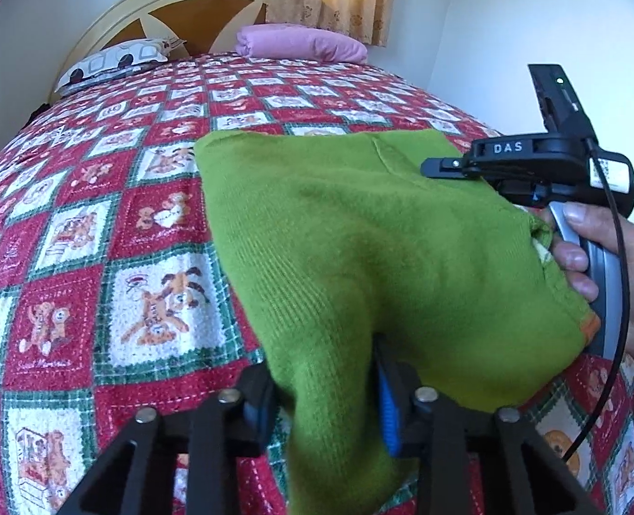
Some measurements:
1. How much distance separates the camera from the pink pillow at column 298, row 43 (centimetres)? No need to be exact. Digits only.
93
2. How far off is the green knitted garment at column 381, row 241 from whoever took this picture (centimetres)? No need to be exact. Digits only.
14
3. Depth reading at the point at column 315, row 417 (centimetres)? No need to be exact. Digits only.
8
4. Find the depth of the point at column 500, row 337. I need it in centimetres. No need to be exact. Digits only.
13
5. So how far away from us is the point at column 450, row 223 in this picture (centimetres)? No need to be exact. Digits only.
16
